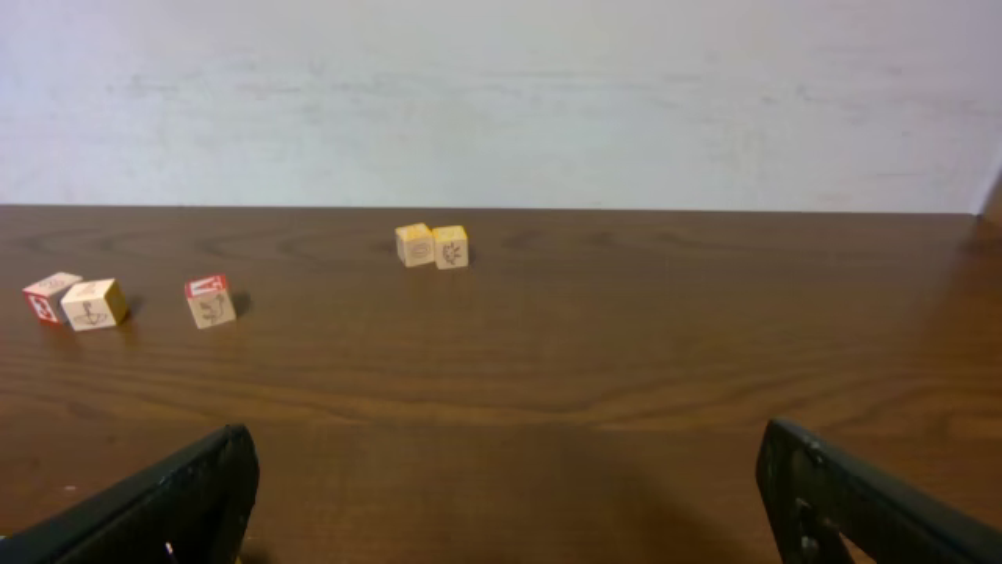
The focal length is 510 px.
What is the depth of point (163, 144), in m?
0.578
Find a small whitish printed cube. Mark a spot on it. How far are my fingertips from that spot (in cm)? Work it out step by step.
Where the fingertips would meet: pixel (495, 466), depth ≈ 9.5 cm
Small whitish printed cube: pixel (43, 295), depth ≈ 39.4 cm
Forward = object depth - fingertip depth = 39.4 - 9.5 = 29.9 cm
Right of the fingertips ≈ -35.5 cm
Down from the fingertips ≈ -2.3 cm
Distance = √(forward² + right² + down²) = √(29.9² + (-35.5)² + (-2.3)²) = 46.5 cm
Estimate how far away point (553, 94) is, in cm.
53.1
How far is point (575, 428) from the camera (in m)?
0.316
